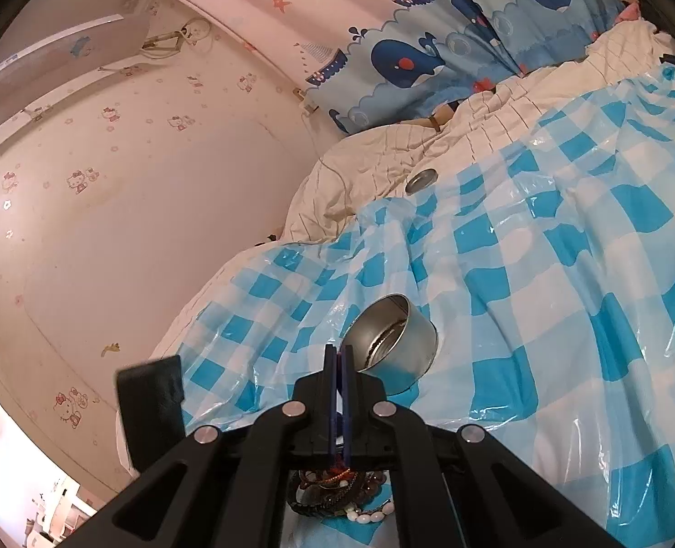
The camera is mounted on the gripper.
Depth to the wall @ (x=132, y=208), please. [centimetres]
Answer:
78.6 centimetres
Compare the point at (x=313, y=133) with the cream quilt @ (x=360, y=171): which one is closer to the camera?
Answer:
the cream quilt @ (x=360, y=171)
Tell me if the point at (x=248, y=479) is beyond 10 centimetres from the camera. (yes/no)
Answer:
no
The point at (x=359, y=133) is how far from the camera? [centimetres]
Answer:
106.2 centimetres
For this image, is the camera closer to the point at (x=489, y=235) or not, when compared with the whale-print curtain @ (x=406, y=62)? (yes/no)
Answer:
yes
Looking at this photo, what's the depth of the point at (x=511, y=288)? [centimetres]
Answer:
21.7 centimetres
